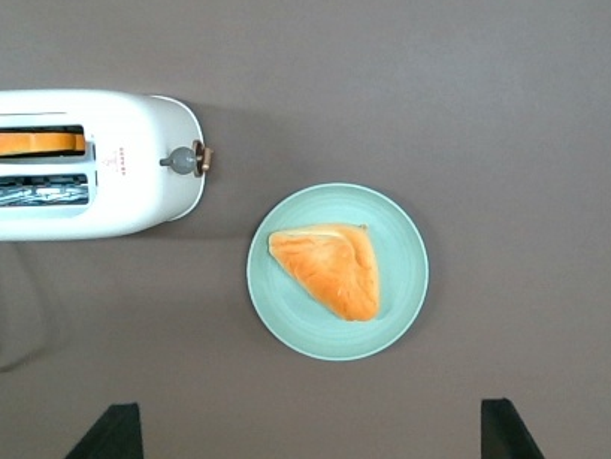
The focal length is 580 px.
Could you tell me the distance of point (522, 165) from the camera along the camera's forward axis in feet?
2.05

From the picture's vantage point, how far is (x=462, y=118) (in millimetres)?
624

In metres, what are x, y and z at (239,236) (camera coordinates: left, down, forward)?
(0.074, 0.008, 0.665)

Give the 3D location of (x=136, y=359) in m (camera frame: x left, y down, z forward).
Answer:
(0.195, 0.151, 0.697)

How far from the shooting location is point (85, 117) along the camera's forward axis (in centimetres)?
49.3

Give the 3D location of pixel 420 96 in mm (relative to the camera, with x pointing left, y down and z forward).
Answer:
(-127, -147, 624)

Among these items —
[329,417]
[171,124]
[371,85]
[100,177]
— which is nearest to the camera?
[100,177]

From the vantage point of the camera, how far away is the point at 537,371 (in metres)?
0.66

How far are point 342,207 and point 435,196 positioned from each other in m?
0.10

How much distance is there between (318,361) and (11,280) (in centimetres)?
36.7

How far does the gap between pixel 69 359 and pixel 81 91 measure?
347 millimetres

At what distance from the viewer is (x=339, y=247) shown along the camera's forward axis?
61.3cm

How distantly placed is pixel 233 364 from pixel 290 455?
130 mm

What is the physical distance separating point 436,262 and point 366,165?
0.448 ft

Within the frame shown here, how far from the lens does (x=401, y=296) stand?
2.129 feet

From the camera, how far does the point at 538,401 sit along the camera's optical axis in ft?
2.18

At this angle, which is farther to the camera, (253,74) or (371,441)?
(371,441)

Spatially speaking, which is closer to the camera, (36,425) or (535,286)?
(535,286)

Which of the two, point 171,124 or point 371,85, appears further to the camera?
point 371,85

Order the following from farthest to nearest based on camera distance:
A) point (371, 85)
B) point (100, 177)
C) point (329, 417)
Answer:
1. point (329, 417)
2. point (371, 85)
3. point (100, 177)

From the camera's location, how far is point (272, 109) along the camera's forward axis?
640 millimetres

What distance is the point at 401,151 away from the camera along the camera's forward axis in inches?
25.00

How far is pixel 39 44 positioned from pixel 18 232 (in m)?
0.25
